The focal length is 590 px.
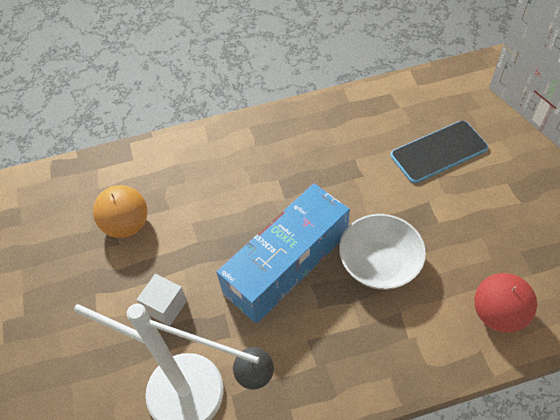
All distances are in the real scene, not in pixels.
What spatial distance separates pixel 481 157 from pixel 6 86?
2102 mm

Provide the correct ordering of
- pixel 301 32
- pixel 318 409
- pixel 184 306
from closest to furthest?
1. pixel 318 409
2. pixel 184 306
3. pixel 301 32

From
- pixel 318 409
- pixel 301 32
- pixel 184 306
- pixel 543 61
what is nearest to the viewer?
pixel 318 409

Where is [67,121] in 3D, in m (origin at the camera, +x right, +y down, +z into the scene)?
(-0.831, -0.348, 2.324)

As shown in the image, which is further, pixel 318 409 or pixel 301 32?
pixel 301 32

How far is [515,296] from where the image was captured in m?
0.787

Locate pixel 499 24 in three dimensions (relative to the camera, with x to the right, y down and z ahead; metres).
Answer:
(0.927, -0.786, 2.511)

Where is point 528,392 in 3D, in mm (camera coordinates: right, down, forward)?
(698, 512, 1666)

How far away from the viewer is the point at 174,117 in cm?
230.7

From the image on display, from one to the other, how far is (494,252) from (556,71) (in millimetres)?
305

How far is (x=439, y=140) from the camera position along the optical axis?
3.358ft

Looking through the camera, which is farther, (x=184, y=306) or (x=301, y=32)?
(x=301, y=32)

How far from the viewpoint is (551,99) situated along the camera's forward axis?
974mm

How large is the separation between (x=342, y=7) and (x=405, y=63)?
1.426 ft

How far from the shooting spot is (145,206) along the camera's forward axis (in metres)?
0.933

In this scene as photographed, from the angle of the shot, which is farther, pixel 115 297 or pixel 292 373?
pixel 115 297

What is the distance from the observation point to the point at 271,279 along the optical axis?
81.9 cm

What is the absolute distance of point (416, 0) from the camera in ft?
8.605

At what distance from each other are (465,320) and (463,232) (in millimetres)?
149

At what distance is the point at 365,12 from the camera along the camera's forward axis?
2594mm

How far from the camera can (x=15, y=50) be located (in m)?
2.570

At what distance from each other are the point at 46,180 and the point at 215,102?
1372 millimetres

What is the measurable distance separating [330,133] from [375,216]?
215 mm
